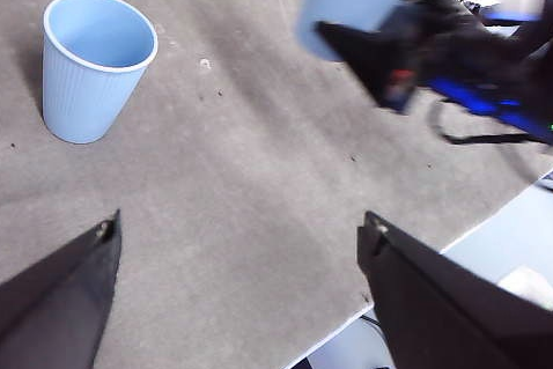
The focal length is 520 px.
Panning which way, right or left, would be sensible if you want the cup centred in the shot? Answer: left
Would pulling the cup to the left bring it closer to the centre of the photo? Answer: no
